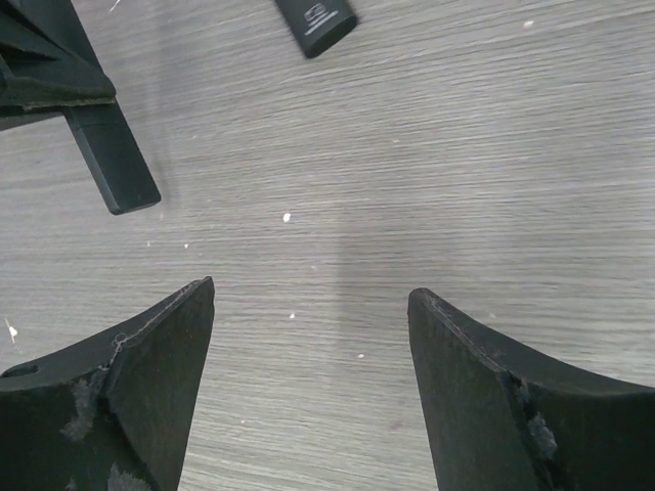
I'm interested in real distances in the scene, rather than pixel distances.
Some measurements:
d(pixel (382, 143), pixel (285, 345)) = 13.7 cm
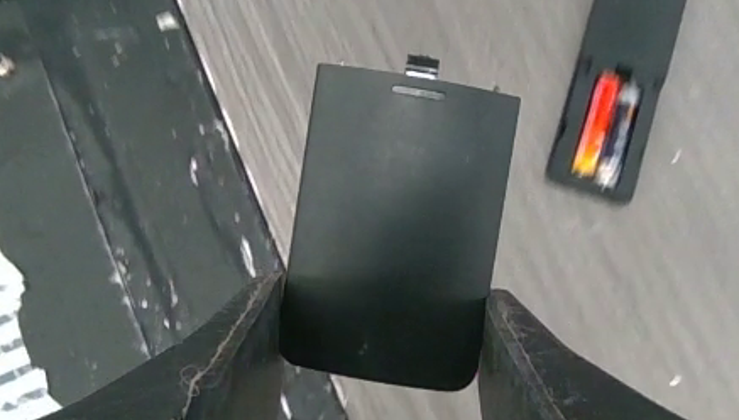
d(pixel (5, 303), pixel (459, 102)) = 23.3 cm
